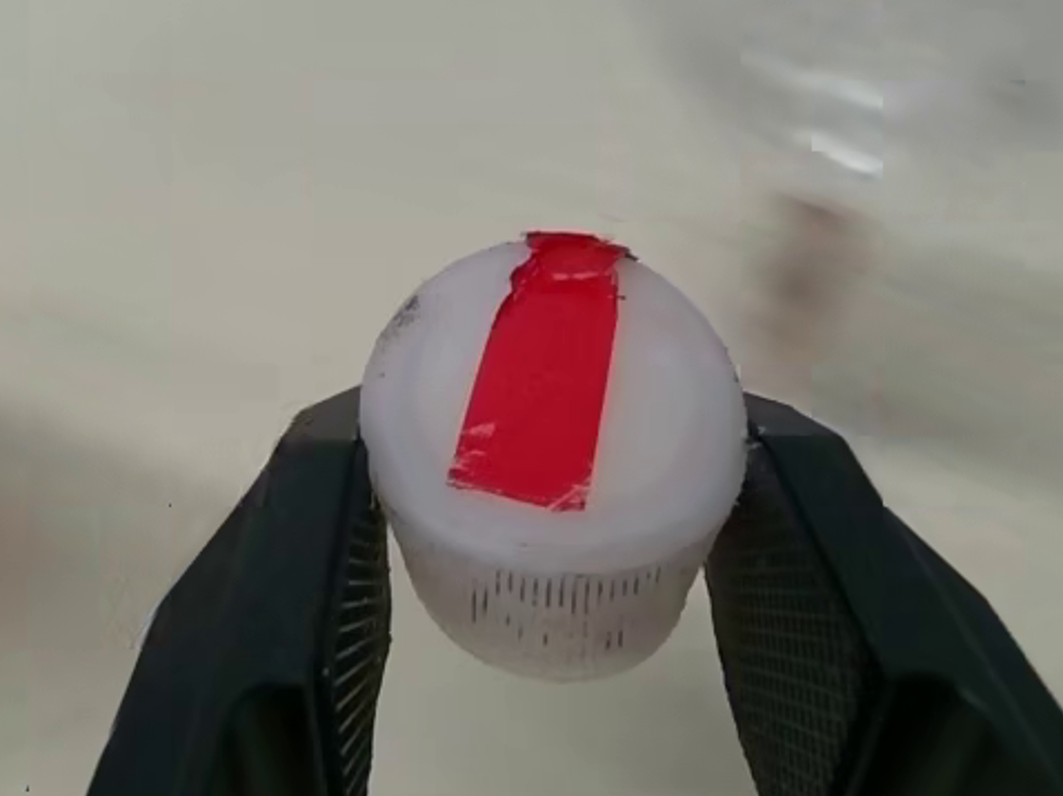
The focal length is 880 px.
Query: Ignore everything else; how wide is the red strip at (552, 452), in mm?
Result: I'd estimate 11 mm.
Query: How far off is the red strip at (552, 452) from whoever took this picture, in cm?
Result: Approximately 7.0 cm.
